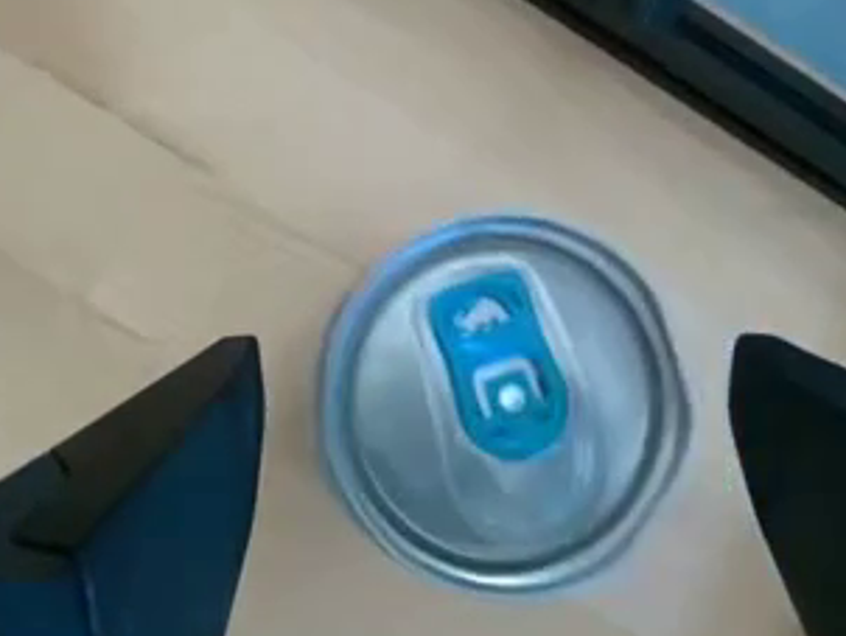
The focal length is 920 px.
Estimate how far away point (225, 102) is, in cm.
26.0
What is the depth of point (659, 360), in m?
0.27
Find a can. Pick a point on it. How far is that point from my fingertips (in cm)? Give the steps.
Where the fingertips would meet: at (497, 388), depth ~ 10.9 cm
Can: at (505, 402), depth ~ 25.7 cm
Forward = object depth - fingertip depth = 25.7 - 10.9 = 14.8 cm
Right of the fingertips ~ 1.7 cm
Down from the fingertips ~ 2.9 cm
Total distance = sqrt(forward**2 + right**2 + down**2) = sqrt(14.8**2 + 1.7**2 + 2.9**2) = 15.2 cm
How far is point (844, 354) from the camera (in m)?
0.28
